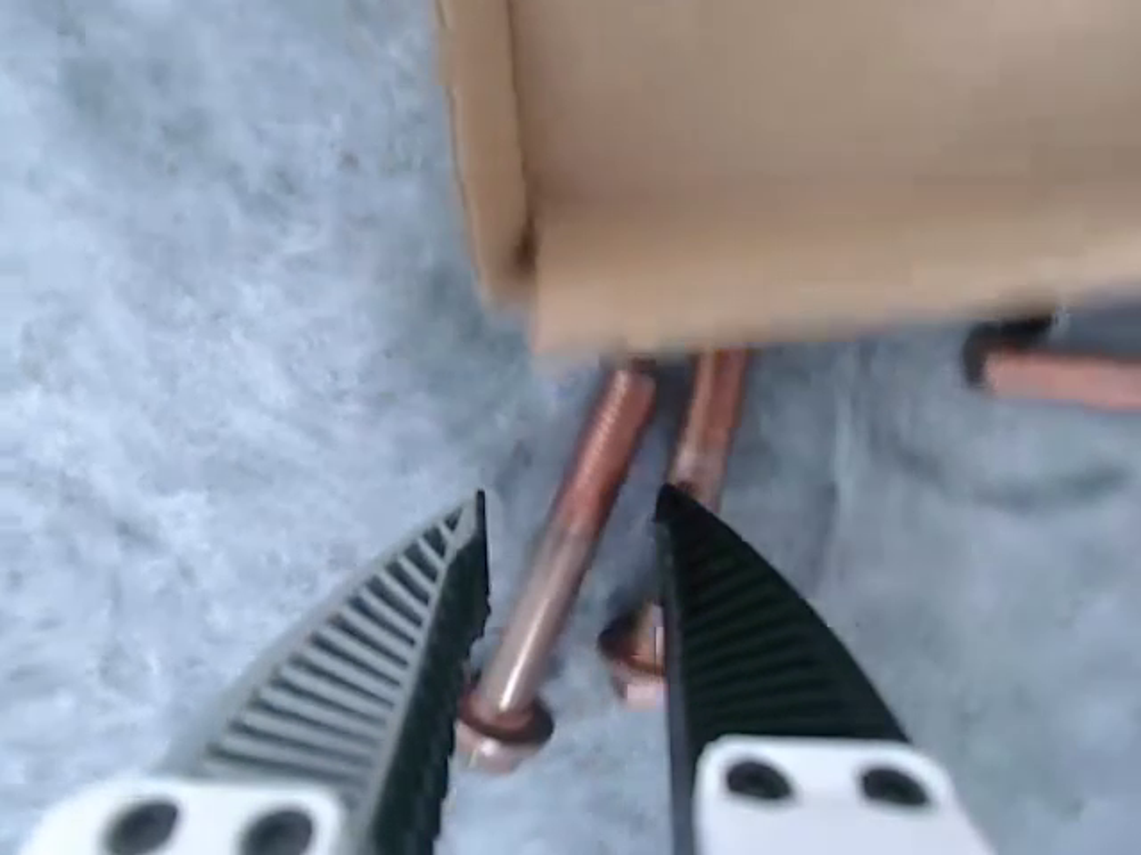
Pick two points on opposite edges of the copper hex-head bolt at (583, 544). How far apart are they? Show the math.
True size ~ 6.8 cm
Edge pixels: (484, 767), (655, 386)
Size in pixels = sqrt((655 - 484)**2 + (767 - 386)**2) = 418 px
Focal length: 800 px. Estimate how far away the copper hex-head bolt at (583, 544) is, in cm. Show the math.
Distance = focal length * true size / size in pixels = 800 * 6.8 / 418 = 13.0 cm
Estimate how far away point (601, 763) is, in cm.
16.1
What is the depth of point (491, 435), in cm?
13.6
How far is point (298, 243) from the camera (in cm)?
12.5
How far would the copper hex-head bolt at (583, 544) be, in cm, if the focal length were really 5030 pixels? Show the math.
Distance = focal length * true size / size in pixels = 5030 * 6.8 / 418 = 81.8 cm
